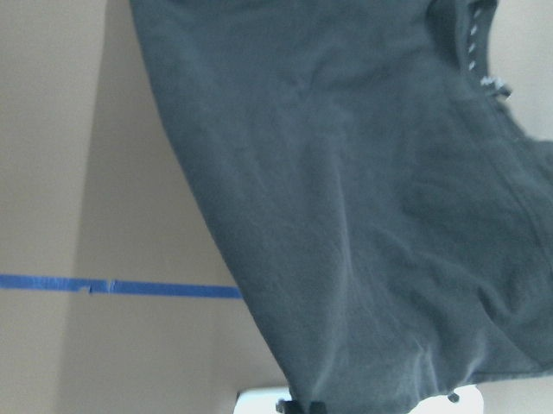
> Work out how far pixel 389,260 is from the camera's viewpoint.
333 mm
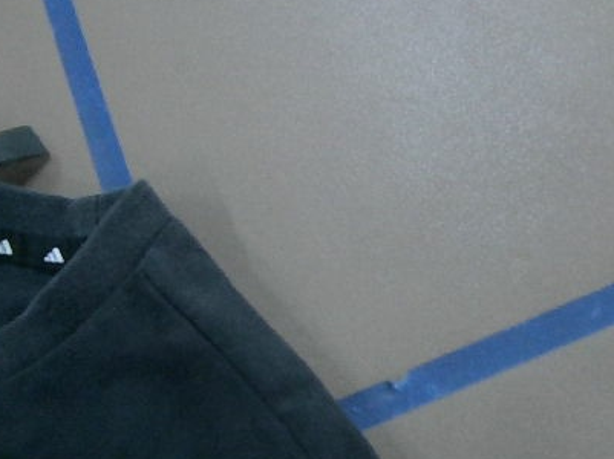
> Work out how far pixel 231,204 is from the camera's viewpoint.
212 mm
